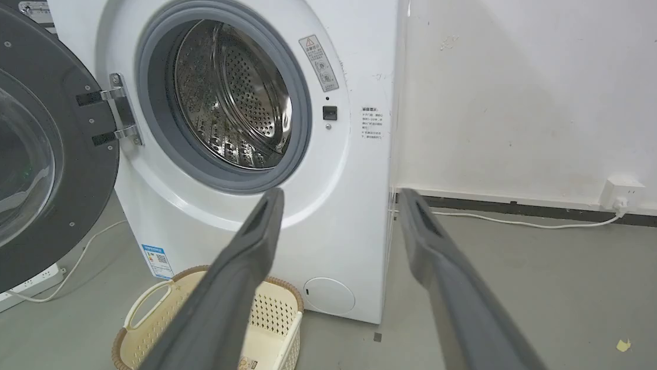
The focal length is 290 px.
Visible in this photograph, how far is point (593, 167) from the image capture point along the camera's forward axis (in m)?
0.836

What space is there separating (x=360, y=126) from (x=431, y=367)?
19.53 inches

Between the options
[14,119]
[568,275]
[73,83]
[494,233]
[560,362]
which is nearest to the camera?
[14,119]

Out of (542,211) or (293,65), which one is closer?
(293,65)

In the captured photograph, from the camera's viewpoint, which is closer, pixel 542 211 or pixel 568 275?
pixel 568 275

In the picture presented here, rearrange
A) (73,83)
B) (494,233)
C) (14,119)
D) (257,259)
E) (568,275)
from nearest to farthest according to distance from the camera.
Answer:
(257,259), (14,119), (73,83), (568,275), (494,233)

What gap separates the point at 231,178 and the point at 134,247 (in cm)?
61.4

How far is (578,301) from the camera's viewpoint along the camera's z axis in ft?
2.176

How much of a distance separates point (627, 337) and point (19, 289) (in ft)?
4.890

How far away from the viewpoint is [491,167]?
923 mm

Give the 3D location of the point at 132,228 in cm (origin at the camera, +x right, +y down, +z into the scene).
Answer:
(-47.4, 10.5, 70.1)

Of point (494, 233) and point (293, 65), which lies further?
point (494, 233)

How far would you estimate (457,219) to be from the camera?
98.6 cm

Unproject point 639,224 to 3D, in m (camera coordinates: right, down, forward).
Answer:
(0.992, 0.128, 0.867)

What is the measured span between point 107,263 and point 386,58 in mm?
1008

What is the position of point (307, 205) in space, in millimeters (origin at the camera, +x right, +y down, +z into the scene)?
(-39, 37, 536)

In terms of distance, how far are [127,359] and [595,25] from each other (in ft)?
4.062

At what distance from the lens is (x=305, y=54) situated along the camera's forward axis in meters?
0.415

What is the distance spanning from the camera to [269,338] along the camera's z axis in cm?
62.9

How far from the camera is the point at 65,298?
771mm

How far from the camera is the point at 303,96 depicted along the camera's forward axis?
17.52 inches

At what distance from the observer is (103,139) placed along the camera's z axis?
0.528m

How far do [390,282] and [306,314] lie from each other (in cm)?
23.3
